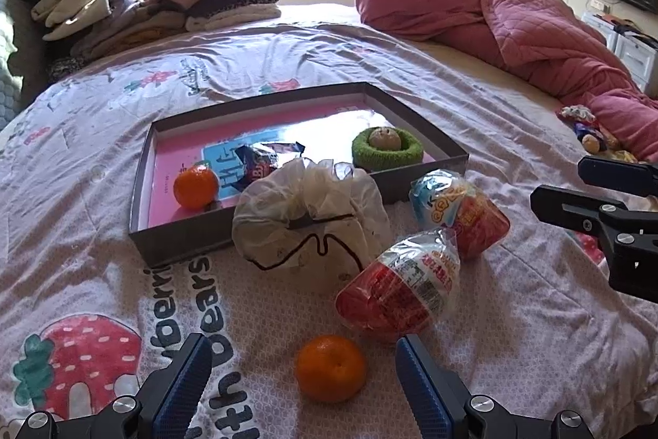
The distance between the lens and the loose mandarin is 16.0 centimeters.
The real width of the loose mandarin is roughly 3.9 centimeters.
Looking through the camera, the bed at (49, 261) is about 23.8 centimeters away.
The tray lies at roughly 28.2 centimeters from the camera.
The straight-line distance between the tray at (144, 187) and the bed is 12.1 centimeters.
